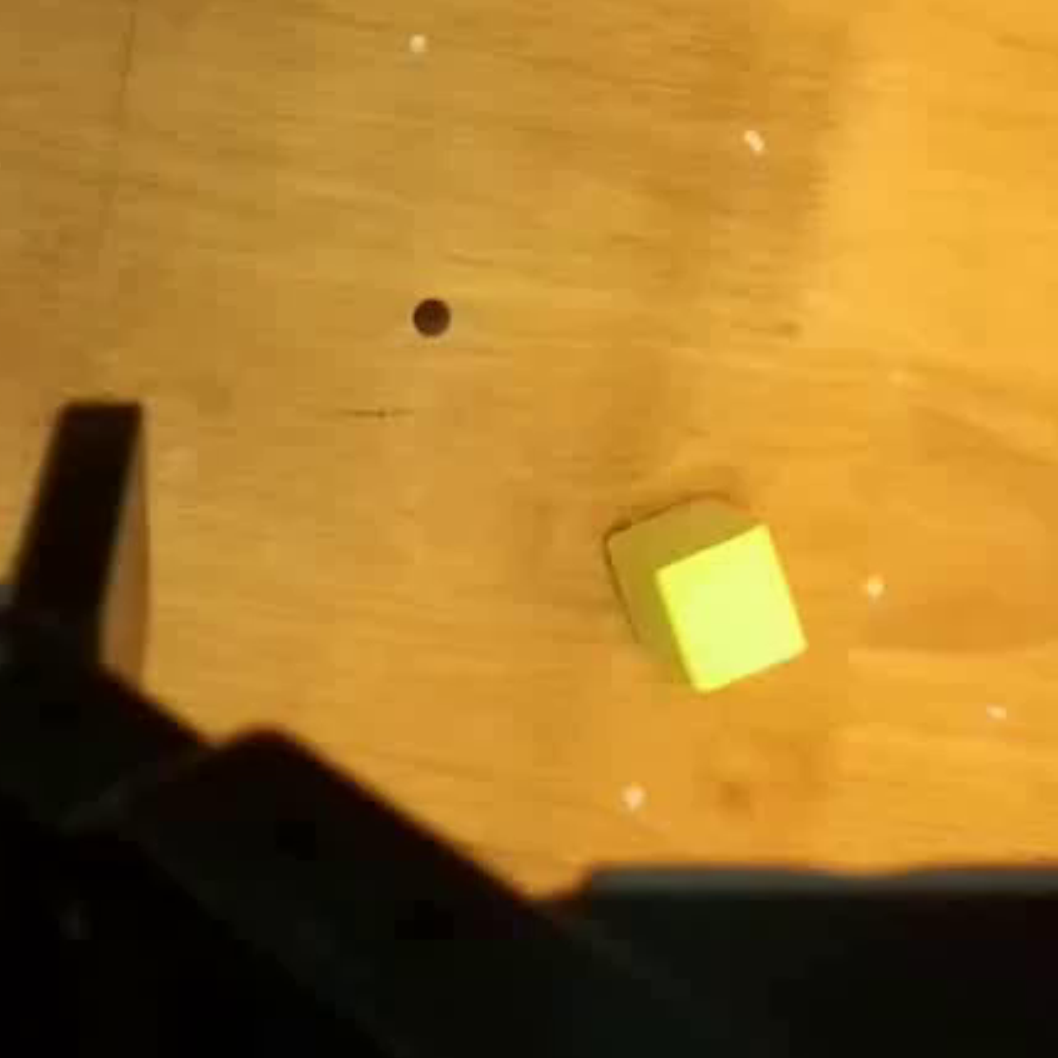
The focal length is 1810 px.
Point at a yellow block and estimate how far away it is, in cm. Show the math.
Location: (713, 602)
Endpoints: (671, 506), (741, 682)
Span in pixels = sqrt((741 - 671)^2 + (682 - 506)^2) = 189 px
Actual span ≈ 4.5 cm
Distance from the camera = focal length * actual span / span in pixels = 1810 * 4.5 / 189 = 43.1 cm
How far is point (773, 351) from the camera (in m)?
0.441
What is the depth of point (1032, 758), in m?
0.470
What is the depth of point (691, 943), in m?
0.089
